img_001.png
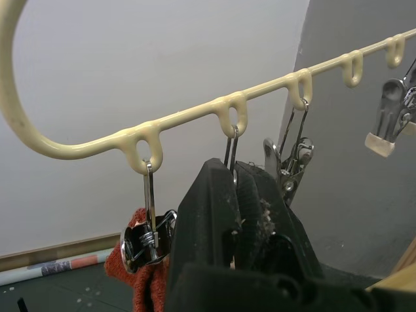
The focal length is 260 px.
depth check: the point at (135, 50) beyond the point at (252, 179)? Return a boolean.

True

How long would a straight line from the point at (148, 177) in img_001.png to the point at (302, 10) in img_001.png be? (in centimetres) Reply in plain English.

94.5 centimeters

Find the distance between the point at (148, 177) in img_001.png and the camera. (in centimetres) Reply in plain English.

The point at (148, 177) in img_001.png sits about 10.6 centimeters away.

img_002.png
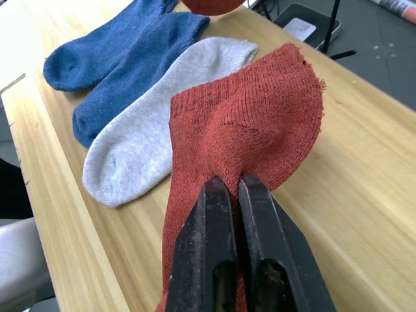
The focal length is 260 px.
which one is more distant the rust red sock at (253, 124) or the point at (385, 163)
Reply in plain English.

The more distant is the point at (385, 163).

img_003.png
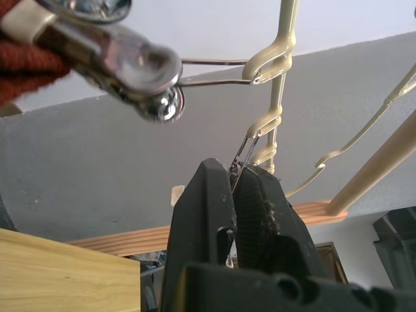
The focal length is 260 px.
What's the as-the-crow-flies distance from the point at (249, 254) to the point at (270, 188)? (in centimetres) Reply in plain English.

approx 2.0 centimeters

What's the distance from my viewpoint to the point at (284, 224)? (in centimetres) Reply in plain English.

6.6 centimeters from the camera.

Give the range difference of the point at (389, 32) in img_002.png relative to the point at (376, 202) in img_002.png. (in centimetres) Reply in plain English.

Something like 74.5 centimeters.

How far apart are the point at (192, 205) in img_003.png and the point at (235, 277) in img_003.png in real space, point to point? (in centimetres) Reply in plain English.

Just about 2.6 centimeters.

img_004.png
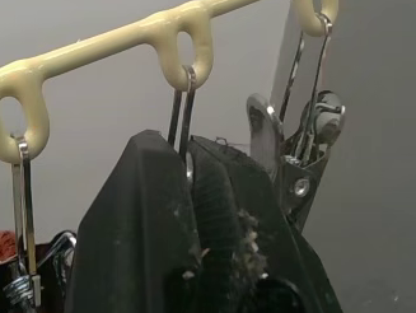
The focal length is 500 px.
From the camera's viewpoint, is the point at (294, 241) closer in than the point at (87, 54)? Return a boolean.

True

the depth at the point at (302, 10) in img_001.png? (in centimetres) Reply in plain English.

Maybe 84.2 centimeters.

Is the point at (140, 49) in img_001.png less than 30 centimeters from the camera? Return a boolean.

False

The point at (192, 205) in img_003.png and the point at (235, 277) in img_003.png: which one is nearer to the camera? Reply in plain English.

The point at (235, 277) in img_003.png is the nearer one.

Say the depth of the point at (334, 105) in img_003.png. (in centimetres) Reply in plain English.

Looks like 74.5 centimeters.

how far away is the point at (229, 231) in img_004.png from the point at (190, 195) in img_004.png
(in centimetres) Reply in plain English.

~0.8 centimeters

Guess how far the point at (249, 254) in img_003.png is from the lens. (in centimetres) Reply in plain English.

I'd estimate 6.8 centimeters.

